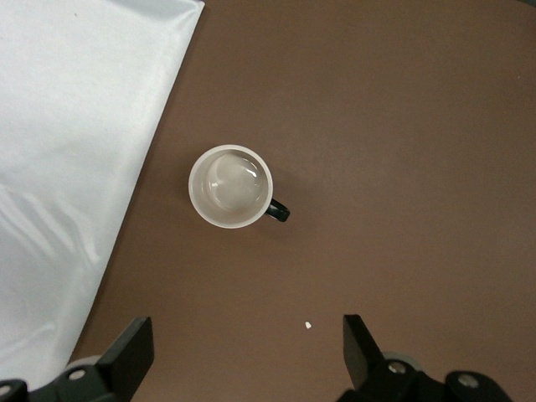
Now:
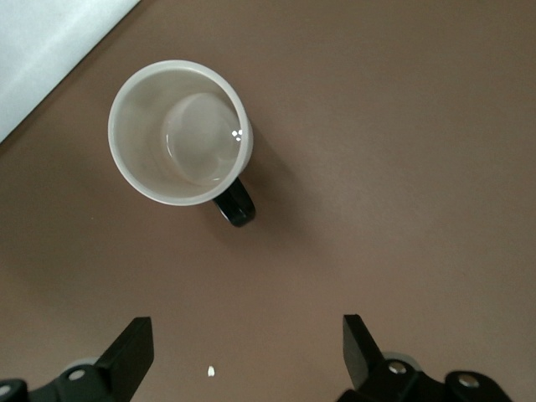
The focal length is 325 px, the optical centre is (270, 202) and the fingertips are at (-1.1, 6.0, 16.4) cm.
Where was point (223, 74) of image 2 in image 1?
[231, 140]
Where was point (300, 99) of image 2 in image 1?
[279, 130]
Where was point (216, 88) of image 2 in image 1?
[233, 150]
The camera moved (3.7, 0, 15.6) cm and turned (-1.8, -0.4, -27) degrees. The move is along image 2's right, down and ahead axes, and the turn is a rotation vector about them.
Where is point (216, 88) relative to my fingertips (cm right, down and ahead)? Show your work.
In image 1: (233, 150)
Lens distortion: small
Corrected for the turn = (233, 150) rotated by (1.8, 0.4, 27) degrees = (265, 129)
Shift in x = 265 − 216 = 49 px
Pixels from centre = 265 − 270 = -5 px
Depth = (focal length × move right − pixels from centre × move ahead) ÷ shift = (325 × 3.7 − (-5) × 15.6) ÷ 49 = (1202.5 − (-78)) ÷ 49 = 1280.5 ÷ 49 = 26.1 cm
Right of the camera = (x − centre x) × depth ÷ focal length = (216 − 270) × 26.1 ÷ 325 = -4.3 cm
Down from the camera = (y − centre y) × depth ÷ focal length = (88 − 202) × 26.1 ÷ 325 = -9.2 cm
Offset = (right, down, depth) − fingertips = (-4.3, -9.2, 26.1) − (-1.1, 6.0, 16.4) = (-3.2, -15.2, 9.7) cm
Would the fingertips close on that exact spot? no
